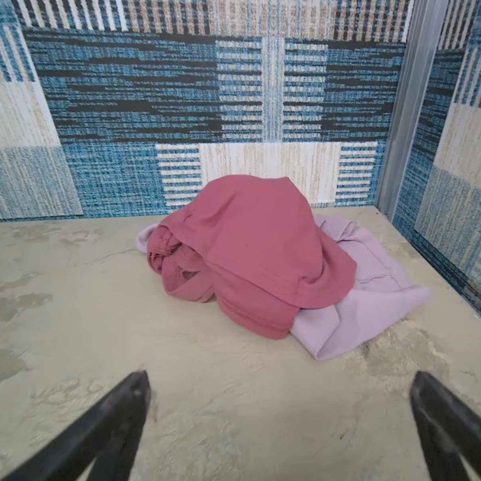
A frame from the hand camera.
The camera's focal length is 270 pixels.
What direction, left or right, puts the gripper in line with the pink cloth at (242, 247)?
left
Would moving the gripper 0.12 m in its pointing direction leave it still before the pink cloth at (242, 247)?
yes
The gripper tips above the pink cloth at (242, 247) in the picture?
no
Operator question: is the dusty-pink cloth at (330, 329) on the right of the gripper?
yes
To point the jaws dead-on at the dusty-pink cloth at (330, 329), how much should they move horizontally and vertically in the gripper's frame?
0.050 m to the right and 0.100 m down
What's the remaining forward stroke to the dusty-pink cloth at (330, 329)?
approx. 0.129 m
